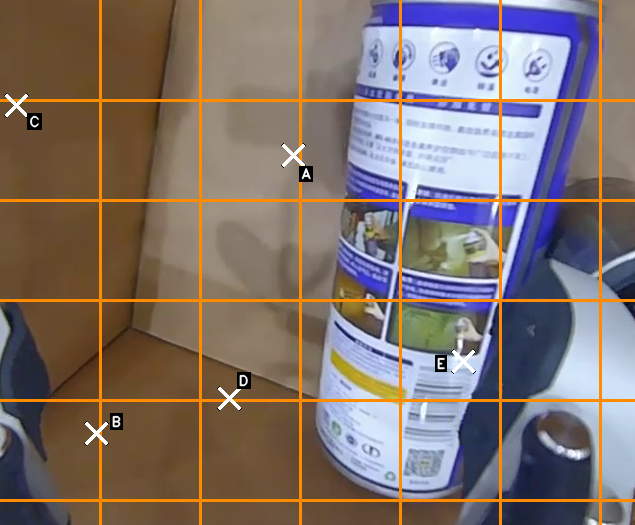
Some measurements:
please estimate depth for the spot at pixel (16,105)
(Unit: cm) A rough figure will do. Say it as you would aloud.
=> thirteen centimetres
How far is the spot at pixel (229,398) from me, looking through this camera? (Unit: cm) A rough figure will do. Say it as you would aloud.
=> twenty-three centimetres
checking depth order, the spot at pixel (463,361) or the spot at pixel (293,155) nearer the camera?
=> the spot at pixel (463,361)
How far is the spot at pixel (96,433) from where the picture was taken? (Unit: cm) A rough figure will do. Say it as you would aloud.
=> nineteen centimetres
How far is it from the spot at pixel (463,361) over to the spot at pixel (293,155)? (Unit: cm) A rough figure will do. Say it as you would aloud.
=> ten centimetres
